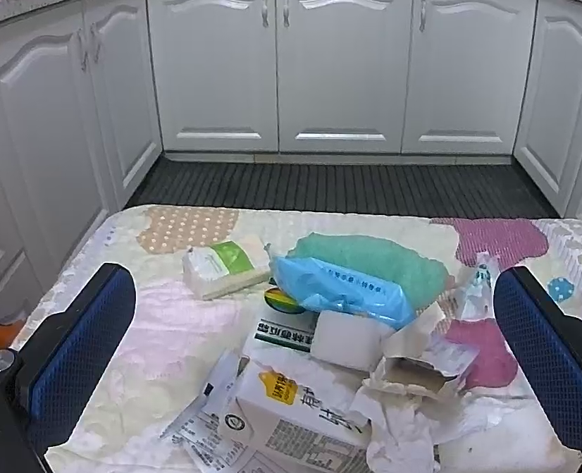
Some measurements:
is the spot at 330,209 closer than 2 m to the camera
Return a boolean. True
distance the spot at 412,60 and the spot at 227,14 About 0.65 m
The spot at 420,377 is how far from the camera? About 0.22 m
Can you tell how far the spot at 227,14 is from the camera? About 1.30 m
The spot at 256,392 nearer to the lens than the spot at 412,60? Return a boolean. True
